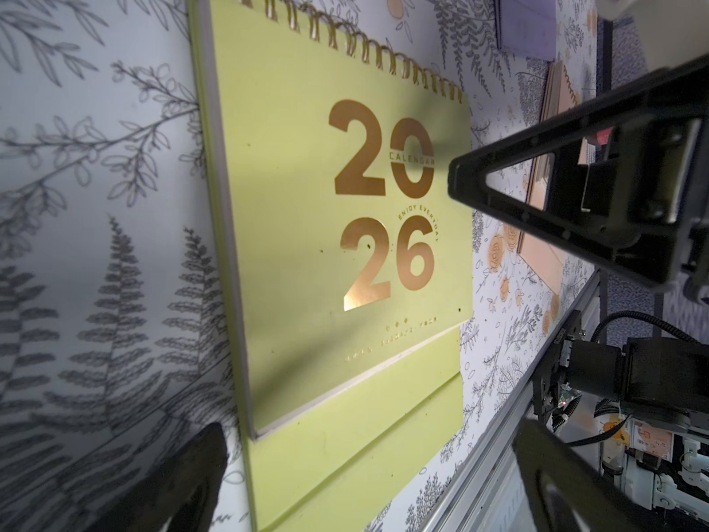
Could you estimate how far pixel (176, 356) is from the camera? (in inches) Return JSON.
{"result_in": 3.9}
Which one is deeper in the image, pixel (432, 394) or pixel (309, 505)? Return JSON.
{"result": "pixel (432, 394)"}
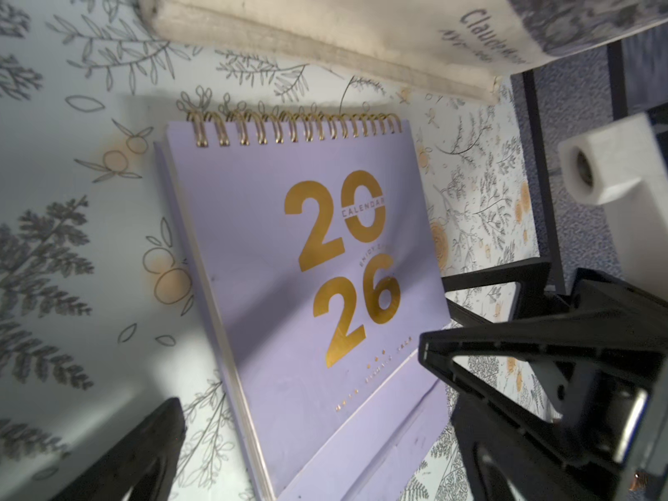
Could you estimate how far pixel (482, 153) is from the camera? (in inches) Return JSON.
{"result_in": 12.2}
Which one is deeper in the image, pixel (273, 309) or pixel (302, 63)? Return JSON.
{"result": "pixel (302, 63)"}
